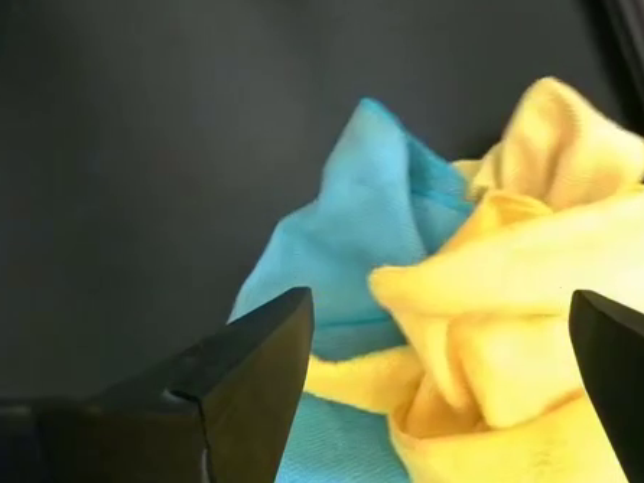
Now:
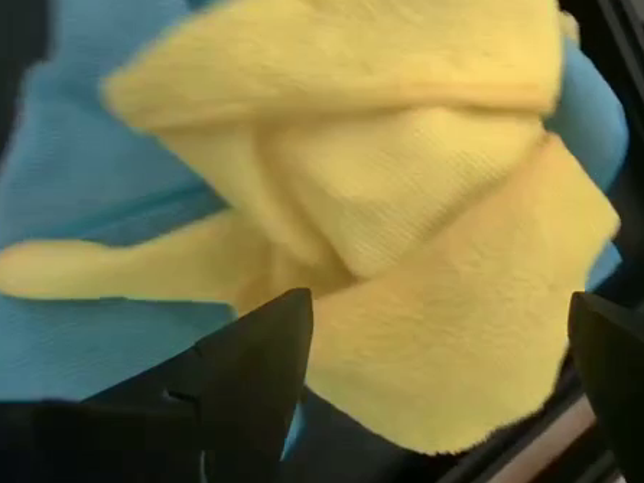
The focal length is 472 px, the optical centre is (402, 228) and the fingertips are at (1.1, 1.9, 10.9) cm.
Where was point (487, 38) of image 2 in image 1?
[617, 278]
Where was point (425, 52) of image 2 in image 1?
[574, 285]
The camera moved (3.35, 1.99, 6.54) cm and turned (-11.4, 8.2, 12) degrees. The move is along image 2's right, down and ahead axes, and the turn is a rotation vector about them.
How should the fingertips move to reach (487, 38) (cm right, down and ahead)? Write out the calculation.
In image 1: (617, 278)
Lens distortion: small
Without the rotation = (617, 278) rotated by (11.4, -8.2, -12) degrees = (537, 147)
Disparity in y = 147 − 38 = 109 px
Pixels from centre = 147 − 228 = -81 px
Depth = (focal length × move down − pixels from centre × move ahead) ÷ disparity = (472 × 1.99 − (-81) × 6.54) ÷ 109 = (939.28 − (-529.74)) ÷ 109 = 1469.02 ÷ 109 = 13.5 cm
Right of the camera = (x − centre x) × depth ÷ focal length = (487 − 402) × 13.5 ÷ 472 = 2.4 cm
Down from the camera = (y − centre y) × depth ÷ focal length = (38 − 228) × 13.5 ÷ 472 = -5.4 cm
From the fingertips = (right, down, depth) − fingertips = (2.4, -5.4, 13.5) − (1.1, 1.9, 10.9) = (1.3, -7.3, 2.6) cm
Would the fingertips close on that exact spot? no
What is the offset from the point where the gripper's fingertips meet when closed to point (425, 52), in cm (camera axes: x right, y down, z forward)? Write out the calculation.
In image 1: (574, 285)
Lens distortion: small
Without the rotation = (574, 285) rotated by (11.4, -8.2, -12) degrees = (499, 162)
Disparity in y = 162 − 52 = 110 px
Pixels from centre = 162 − 228 = -66 px
Depth = (focal length × move down − pixels from centre × move ahead) ÷ disparity = (472 × 1.99 − (-66) × 6.54) ÷ 110 = (939.28 − (-431.64)) ÷ 110 = 1370.92 ÷ 110 = 12.5 cm
Right of the camera = (x − centre x) × depth ÷ focal length = (425 − 402) × 12.5 ÷ 472 = 0.6 cm
Down from the camera = (y − centre y) × depth ÷ focal length = (52 − 228) × 12.5 ÷ 472 = -4.7 cm
From the fingertips = (right, down, depth) − fingertips = (0.6, -4.7, 12.5) − (1.1, 1.9, 10.9) = (-0.5, -6.6, 1.6) cm
Would the fingertips close on that exact spot? no
